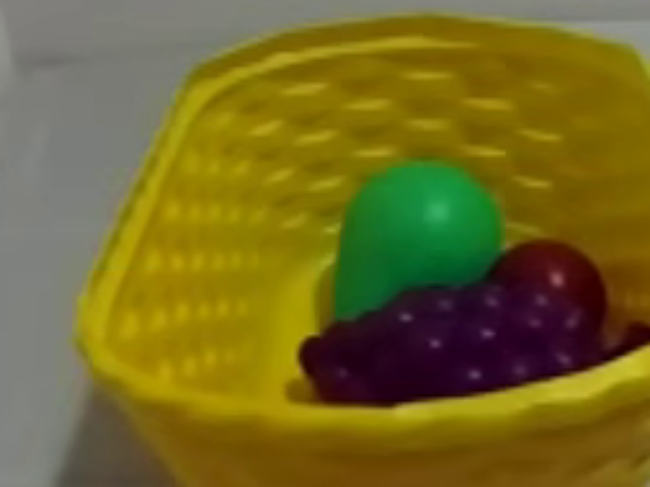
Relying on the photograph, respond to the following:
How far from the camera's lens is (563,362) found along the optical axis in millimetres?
315

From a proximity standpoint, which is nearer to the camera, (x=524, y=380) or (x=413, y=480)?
(x=413, y=480)

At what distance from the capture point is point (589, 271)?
1.201 feet

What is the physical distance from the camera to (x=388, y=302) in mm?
357

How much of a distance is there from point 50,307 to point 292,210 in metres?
0.137

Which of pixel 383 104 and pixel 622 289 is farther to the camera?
pixel 383 104

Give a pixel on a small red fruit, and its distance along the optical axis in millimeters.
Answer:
(553, 276), 362 millimeters

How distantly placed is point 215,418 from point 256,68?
0.663ft

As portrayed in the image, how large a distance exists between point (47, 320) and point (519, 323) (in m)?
0.250

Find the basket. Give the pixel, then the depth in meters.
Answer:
(395, 483), 0.250 meters

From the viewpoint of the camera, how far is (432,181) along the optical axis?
39.2cm

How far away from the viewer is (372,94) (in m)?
0.429

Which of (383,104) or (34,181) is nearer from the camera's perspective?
(383,104)

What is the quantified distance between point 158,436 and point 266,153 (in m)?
0.181

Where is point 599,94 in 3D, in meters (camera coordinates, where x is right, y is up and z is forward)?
(0.109, 0.061, 0.388)

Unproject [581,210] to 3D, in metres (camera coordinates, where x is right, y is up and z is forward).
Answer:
(0.107, 0.015, 0.409)

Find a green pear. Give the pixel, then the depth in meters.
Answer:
(419, 228), 0.383 meters

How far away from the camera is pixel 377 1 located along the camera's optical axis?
0.665 m

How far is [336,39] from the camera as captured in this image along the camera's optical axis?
421mm

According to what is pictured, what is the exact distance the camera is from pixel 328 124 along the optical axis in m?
0.433
